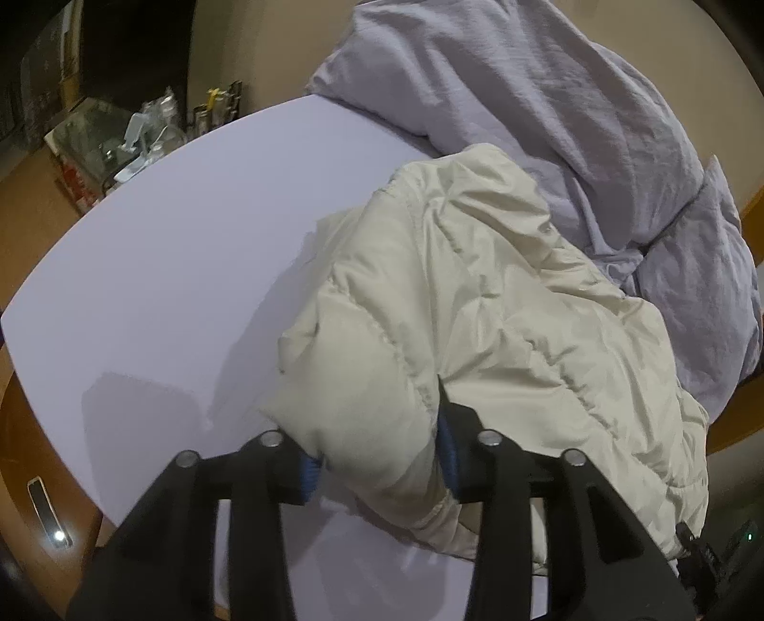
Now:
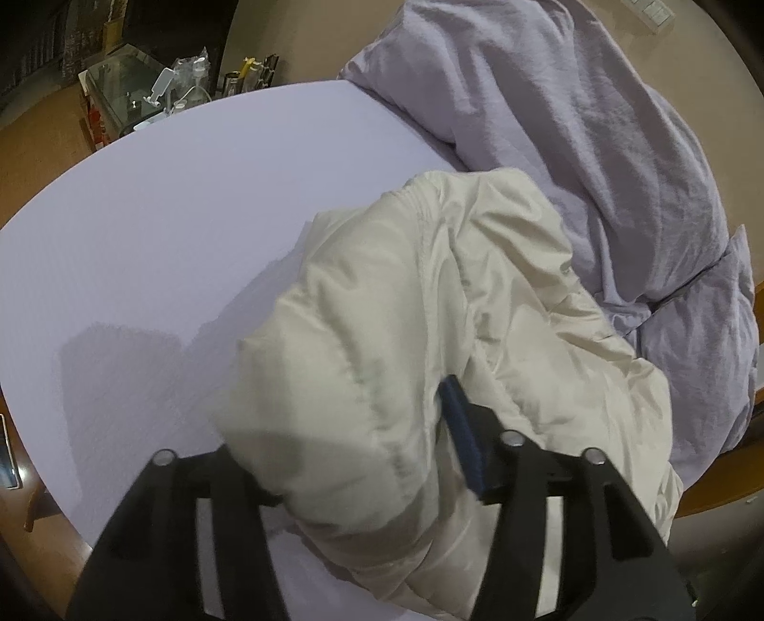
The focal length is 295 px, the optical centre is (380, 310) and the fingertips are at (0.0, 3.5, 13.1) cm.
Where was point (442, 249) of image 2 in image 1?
[431, 228]
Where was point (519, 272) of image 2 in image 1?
[504, 239]
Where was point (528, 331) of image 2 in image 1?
[521, 286]
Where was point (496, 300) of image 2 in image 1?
[487, 263]
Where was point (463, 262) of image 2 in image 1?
[452, 235]
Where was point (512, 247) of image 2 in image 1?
[492, 218]
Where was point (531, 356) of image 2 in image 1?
[528, 305]
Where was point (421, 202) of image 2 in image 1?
[408, 192]
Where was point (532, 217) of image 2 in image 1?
[505, 189]
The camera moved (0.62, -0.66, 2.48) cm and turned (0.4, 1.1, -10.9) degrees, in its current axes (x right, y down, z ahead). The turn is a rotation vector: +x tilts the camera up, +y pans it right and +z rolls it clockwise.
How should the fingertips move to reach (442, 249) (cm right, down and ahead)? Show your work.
In image 1: (431, 228)
Lens distortion: small
Corrected for the turn = (431, 228) rotated by (-0.4, -1.1, 10.9) degrees = (439, 241)
Shift in y = 241 - 249 = -8 px, too small to triangulate
Estimated depth ≈ 15.5 cm
Right of the camera ≈ 3.4 cm
Down from the camera ≈ -3.4 cm
Offset = (right, down, depth) - fingertips = (3.4, -3.4, 15.5) - (0.0, 3.5, 13.1) = (3.4, -6.9, 2.4) cm
Between the fingers? no
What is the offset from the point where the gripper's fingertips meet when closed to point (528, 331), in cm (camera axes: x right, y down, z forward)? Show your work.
In image 1: (521, 286)
Lens distortion: too large to triangulate
Estimated depth ≈ 19.1 cm
Right of the camera ≈ 10.6 cm
Down from the camera ≈ 1.5 cm
Offset = (right, down, depth) - fingertips = (10.6, 1.5, 19.1) - (0.0, 3.5, 13.1) = (10.6, -2.0, 6.0) cm
Between the fingers? no
